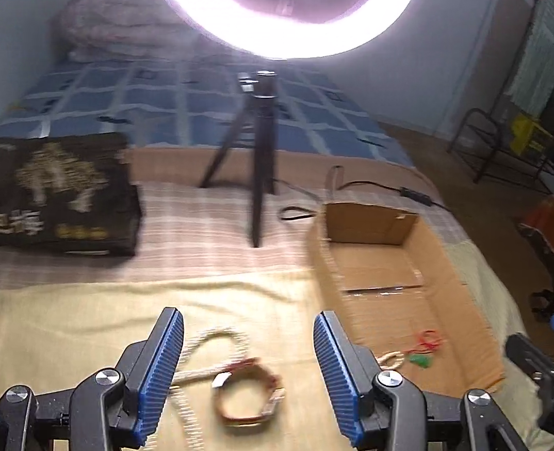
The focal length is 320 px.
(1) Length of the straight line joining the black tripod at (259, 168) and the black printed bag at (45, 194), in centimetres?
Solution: 23.6 cm.
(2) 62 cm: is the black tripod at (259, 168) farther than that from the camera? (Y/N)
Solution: N.
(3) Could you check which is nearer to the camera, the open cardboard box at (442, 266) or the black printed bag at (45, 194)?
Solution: The black printed bag.
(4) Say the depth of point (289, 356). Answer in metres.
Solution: 0.288 m.
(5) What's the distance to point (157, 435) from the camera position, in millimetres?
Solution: 202 mm.
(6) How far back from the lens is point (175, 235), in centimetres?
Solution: 36.6 cm.
